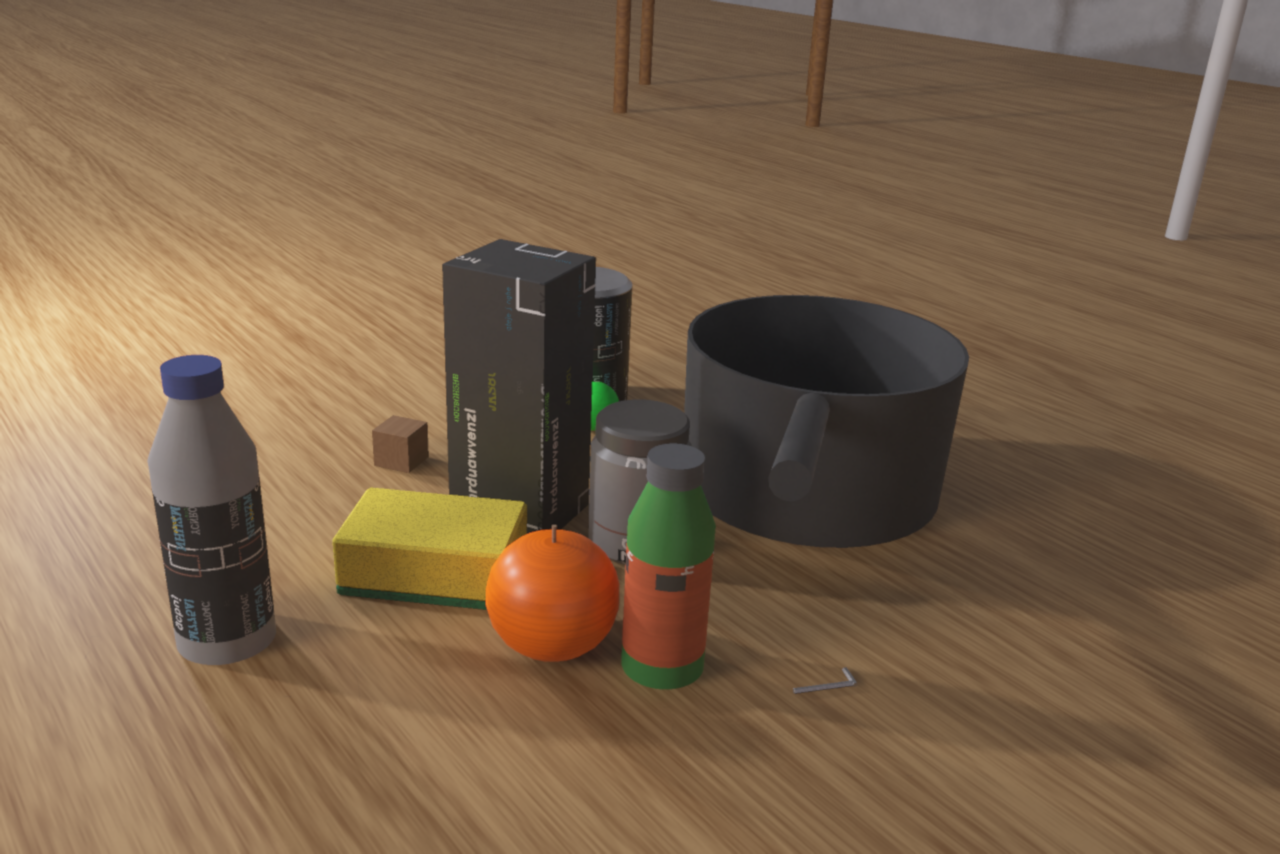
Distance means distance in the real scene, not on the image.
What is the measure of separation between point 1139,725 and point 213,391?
0.527 meters

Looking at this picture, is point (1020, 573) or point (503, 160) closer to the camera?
point (1020, 573)

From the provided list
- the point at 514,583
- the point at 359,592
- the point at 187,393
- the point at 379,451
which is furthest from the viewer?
the point at 379,451

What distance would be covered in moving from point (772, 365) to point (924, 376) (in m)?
0.123

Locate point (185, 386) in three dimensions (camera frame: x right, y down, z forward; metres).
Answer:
(-0.230, -0.020, 0.576)

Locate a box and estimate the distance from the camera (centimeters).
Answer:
(520, 377), 71.8 centimeters

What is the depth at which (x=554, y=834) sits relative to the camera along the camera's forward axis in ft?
1.749

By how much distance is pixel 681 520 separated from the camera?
1.947 feet

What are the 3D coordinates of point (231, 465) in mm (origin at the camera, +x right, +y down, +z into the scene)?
(-213, 20, 594)

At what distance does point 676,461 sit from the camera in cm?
59.2

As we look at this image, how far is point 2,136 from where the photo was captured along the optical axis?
1813mm

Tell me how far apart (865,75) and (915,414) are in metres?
2.356

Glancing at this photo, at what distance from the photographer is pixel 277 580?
2.340ft

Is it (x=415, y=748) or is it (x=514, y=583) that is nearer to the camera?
(x=415, y=748)

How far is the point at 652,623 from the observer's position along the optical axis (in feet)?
2.021

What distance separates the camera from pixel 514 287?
69.4cm

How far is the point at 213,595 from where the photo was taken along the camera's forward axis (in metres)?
0.616

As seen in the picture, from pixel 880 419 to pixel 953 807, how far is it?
0.262m
